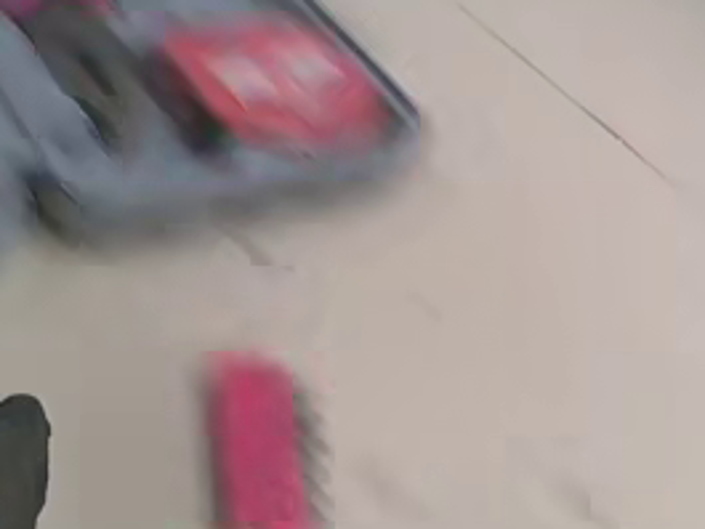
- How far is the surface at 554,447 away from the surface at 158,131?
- Around 5.0 inches.
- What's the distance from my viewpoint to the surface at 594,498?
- Around 8.8 inches.
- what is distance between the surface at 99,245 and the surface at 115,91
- Around 2.0 inches.
